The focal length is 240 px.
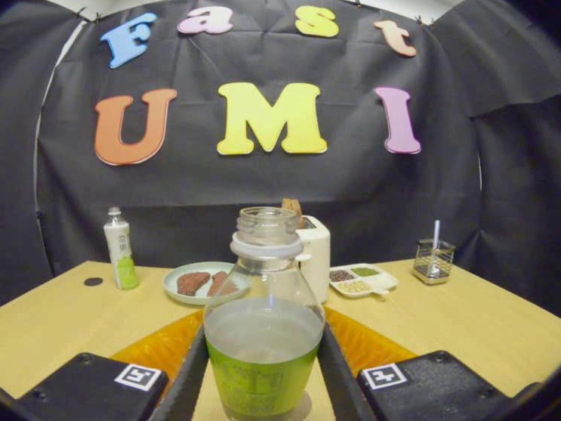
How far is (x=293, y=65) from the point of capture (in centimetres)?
72.6

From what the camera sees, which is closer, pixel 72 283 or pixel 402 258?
pixel 72 283

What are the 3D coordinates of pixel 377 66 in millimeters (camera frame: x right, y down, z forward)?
(397, -656, 746)

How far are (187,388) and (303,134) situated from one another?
0.76 m

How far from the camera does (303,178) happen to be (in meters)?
0.73

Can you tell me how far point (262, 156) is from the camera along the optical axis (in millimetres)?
718

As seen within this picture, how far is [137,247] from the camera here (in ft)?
2.17

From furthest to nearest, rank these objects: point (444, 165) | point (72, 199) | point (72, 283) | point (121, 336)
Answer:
1. point (444, 165)
2. point (72, 199)
3. point (72, 283)
4. point (121, 336)

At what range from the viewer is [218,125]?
70.1 centimetres

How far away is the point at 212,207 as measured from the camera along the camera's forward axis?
695mm

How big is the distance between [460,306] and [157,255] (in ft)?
2.67

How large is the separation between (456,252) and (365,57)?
3.199 feet

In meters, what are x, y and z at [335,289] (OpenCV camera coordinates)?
(0.121, 0.195, 0.491)

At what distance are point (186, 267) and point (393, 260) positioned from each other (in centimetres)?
67.1

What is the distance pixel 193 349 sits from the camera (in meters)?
0.09

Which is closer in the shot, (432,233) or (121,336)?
(121,336)

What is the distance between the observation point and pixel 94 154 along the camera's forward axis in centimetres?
62.5

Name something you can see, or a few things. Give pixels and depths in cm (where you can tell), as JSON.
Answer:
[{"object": "square black-and-white marker", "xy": [140, 376], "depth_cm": 5.5}, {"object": "tabletop", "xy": [477, 323]}, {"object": "small white bottle", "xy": [121, 249], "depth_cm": 44.1}]
